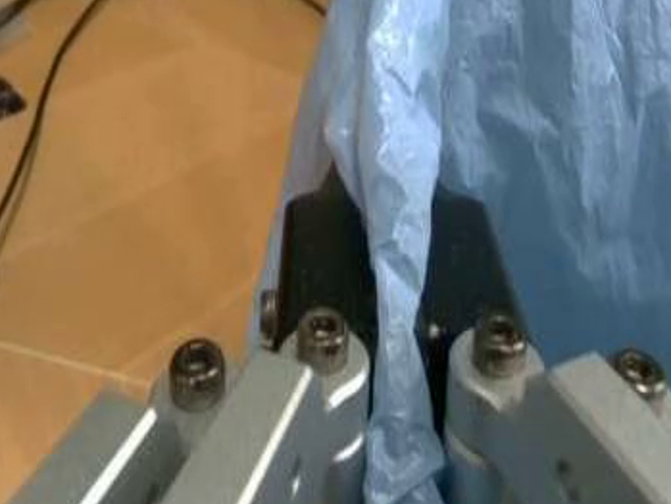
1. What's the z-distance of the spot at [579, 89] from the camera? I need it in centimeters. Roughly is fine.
14 cm.
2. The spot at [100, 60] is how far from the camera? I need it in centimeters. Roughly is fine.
76 cm.
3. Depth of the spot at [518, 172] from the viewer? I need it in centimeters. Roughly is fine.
16 cm.
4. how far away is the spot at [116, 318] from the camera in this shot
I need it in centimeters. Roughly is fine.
60 cm.
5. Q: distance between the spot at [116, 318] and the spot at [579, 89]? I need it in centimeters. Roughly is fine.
54 cm.
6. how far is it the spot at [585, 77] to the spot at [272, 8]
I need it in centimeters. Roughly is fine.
82 cm.
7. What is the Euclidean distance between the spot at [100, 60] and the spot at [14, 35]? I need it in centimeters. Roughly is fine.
10 cm.
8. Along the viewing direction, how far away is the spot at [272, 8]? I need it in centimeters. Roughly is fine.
91 cm.
